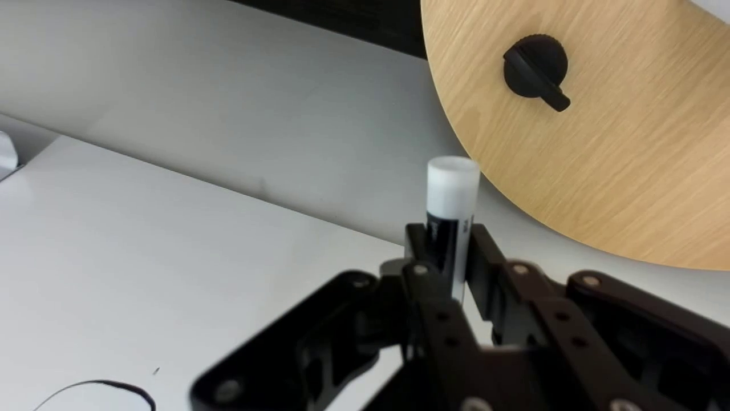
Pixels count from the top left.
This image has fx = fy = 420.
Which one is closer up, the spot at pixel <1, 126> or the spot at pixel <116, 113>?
the spot at pixel <1, 126>
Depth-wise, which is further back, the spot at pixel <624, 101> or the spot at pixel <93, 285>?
the spot at pixel <624, 101>
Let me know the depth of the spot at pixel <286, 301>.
17.4 inches
